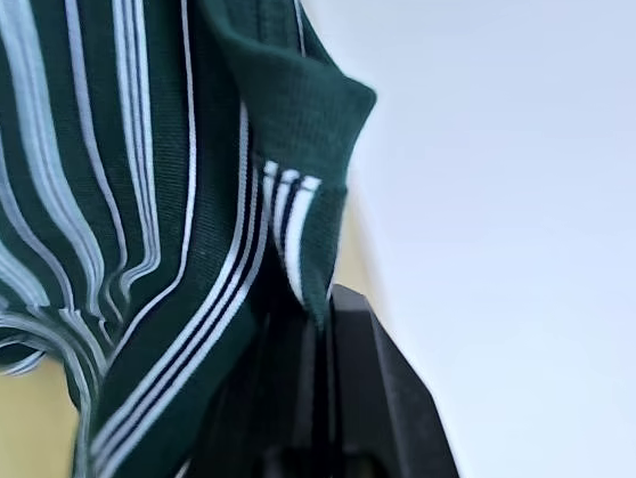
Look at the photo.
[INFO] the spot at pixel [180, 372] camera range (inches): 3.4
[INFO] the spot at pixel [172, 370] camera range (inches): 3.4
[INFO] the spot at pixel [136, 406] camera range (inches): 3.4
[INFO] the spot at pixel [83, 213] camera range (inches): 5.6
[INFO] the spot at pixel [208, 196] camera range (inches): 3.8
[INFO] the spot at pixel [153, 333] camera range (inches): 3.7
